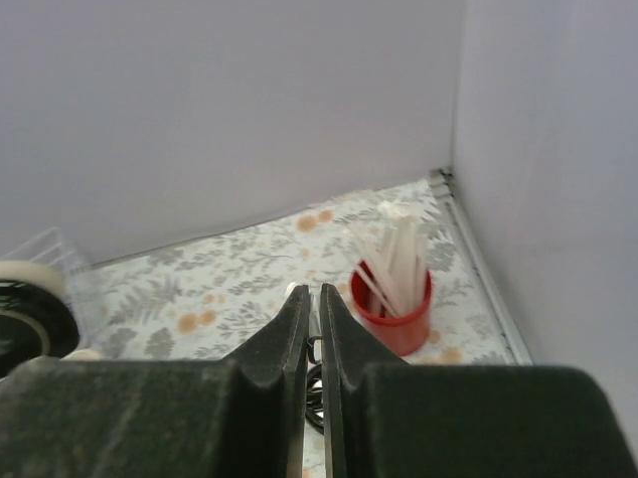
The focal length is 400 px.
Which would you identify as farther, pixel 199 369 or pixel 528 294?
pixel 528 294

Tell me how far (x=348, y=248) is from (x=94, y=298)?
0.518m

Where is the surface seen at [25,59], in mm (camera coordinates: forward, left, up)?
(519, 387, 236)

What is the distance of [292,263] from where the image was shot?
2.440ft

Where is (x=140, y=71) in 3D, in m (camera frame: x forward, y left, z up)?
(0.553, 0.251, 0.234)

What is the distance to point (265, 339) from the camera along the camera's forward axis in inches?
3.62

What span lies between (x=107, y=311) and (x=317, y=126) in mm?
544

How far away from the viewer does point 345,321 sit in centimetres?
10.5

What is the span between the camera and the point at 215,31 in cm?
52.5

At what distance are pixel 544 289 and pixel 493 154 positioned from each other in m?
0.200

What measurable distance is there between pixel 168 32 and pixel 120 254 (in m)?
0.511

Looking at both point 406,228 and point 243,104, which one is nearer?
point 406,228

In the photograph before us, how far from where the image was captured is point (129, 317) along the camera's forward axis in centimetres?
75.7

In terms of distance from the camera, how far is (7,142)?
60.9 centimetres

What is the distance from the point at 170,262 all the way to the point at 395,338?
498 millimetres

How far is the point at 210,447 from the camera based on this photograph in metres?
0.030

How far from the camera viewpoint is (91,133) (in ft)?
2.022

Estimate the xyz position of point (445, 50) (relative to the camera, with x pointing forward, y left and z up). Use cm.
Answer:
(59.1, -18.9, 28.2)

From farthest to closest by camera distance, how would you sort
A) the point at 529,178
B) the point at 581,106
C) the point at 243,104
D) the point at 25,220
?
the point at 25,220, the point at 243,104, the point at 529,178, the point at 581,106

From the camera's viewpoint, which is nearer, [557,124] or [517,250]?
[557,124]

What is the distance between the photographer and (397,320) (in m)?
0.498

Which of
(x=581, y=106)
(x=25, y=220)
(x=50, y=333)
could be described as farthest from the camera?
(x=25, y=220)

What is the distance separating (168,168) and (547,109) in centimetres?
57.7
